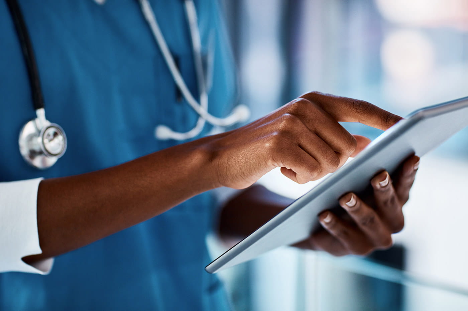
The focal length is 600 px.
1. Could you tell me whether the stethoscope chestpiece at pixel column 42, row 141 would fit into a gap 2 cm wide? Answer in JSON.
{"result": false}
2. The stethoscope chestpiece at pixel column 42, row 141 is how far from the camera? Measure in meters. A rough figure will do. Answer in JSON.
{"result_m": 0.59}
